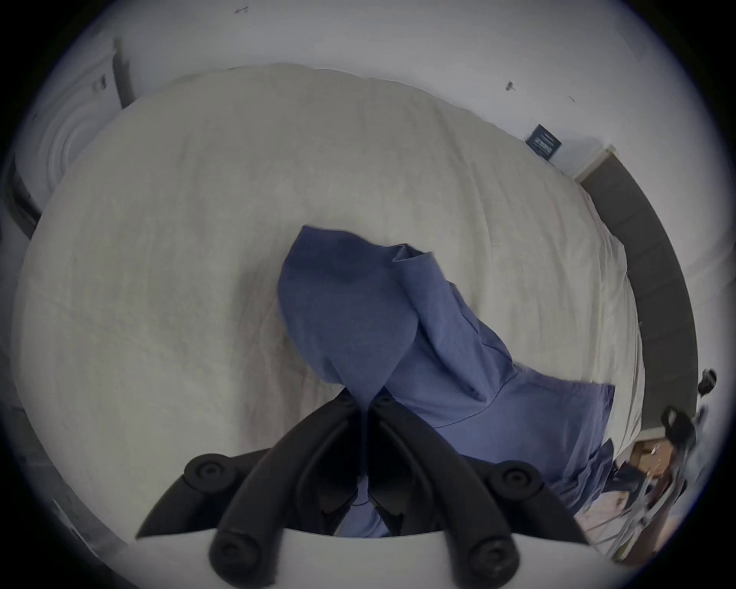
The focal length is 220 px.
**Give the depth of the point at [178, 335] relative to the camera.**
0.130m

**Out of the point at [519, 438] and the point at [530, 291], which is closer in?**
The point at [519, 438]

**Out of the point at [337, 332] and the point at [462, 158], which one is the farther away?**
The point at [462, 158]

**Say the depth of the point at [341, 243].**
0.167m

